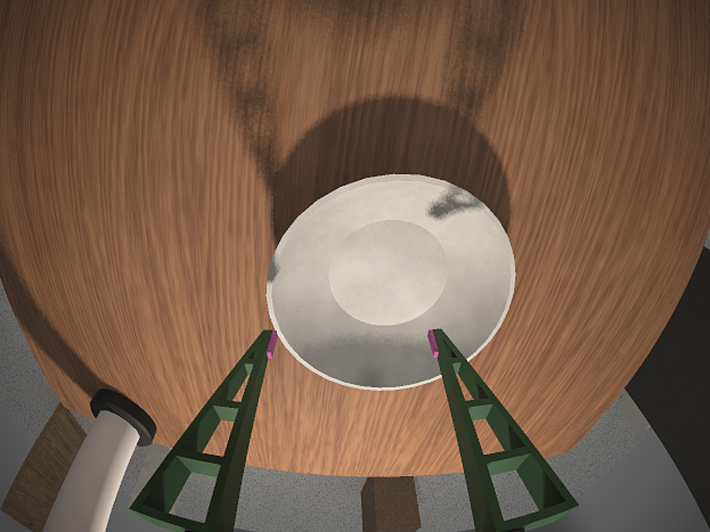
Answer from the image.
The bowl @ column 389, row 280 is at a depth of 8 in.
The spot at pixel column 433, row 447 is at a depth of 12 in.
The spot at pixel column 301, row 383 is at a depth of 10 in.
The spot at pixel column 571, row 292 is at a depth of 8 in.
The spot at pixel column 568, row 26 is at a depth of 5 in.
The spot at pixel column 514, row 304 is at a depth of 8 in.
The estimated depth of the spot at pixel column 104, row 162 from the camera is 6 in.
